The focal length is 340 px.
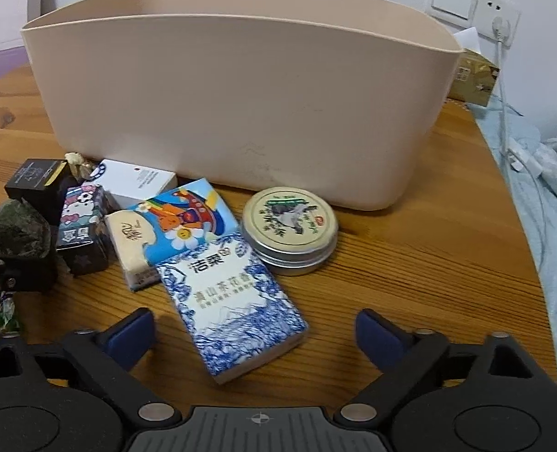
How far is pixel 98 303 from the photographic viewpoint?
0.160 m

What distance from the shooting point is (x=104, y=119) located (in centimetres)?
19.4

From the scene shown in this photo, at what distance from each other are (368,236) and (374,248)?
0.033 ft

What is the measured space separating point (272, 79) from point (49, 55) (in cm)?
14.5

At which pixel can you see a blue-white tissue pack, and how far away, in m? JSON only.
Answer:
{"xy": [235, 305], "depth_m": 0.145}

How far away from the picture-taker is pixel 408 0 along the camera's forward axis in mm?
461

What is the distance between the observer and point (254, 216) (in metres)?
0.185

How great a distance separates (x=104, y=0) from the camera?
247mm

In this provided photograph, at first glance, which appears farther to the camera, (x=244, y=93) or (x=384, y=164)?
(x=384, y=164)

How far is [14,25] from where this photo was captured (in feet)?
1.640

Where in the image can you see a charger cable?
(502, 83)

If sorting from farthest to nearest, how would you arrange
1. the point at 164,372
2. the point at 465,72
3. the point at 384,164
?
the point at 465,72 > the point at 384,164 > the point at 164,372

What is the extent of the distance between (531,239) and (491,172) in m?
0.110

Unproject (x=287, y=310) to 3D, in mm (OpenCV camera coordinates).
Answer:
(4, 37, 147)

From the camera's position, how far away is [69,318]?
0.151m

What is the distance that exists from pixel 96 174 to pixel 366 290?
19.0 cm

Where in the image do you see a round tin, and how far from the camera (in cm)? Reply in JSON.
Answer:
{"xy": [290, 230], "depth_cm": 18.1}

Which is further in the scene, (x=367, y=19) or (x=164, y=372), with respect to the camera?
(x=367, y=19)

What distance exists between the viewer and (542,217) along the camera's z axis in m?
0.349

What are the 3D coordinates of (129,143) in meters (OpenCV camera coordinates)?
(-0.098, -0.055, 0.206)
